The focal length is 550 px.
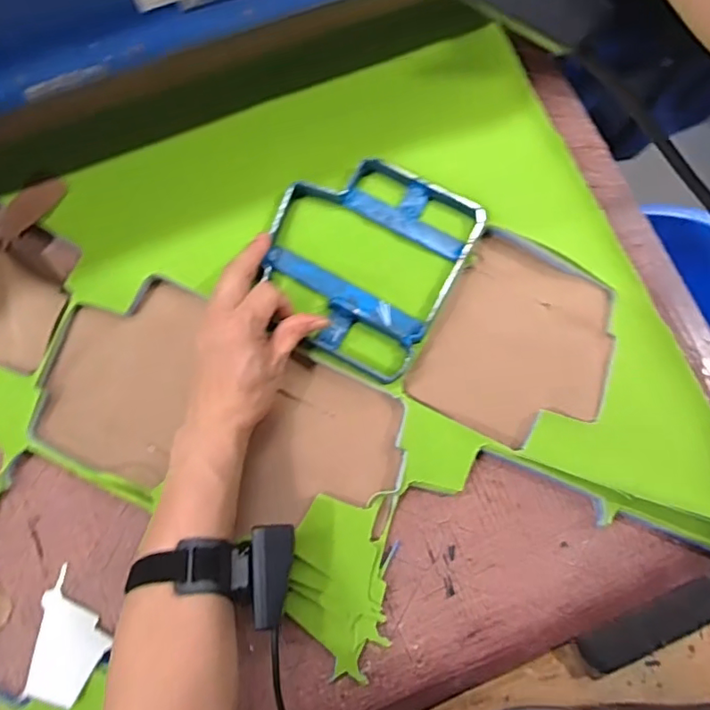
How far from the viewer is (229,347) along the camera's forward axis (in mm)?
419

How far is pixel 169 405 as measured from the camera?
484mm

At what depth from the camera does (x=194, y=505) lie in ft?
1.29

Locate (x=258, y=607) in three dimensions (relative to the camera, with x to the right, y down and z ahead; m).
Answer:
(-0.068, 0.176, 0.384)

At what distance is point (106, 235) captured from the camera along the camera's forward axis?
50.6cm

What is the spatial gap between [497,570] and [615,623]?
10.5 centimetres

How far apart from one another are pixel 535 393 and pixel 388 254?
7.15 inches

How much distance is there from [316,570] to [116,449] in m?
0.20

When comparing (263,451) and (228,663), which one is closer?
(228,663)

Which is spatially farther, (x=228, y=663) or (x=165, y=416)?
(x=165, y=416)

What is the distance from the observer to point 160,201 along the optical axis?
0.54 meters

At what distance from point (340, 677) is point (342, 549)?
98mm

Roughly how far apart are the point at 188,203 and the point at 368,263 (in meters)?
0.20

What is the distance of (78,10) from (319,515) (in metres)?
0.41

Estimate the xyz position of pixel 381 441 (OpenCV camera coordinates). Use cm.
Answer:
(2.3, 7.5, 47.7)

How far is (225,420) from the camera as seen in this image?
0.42m

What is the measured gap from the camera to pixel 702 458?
45.3cm

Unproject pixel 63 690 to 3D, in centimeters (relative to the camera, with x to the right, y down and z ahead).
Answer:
(-22.2, 25.6, 42.0)

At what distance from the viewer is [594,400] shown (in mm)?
477

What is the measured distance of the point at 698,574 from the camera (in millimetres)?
462

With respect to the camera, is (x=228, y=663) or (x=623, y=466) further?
(x=623, y=466)
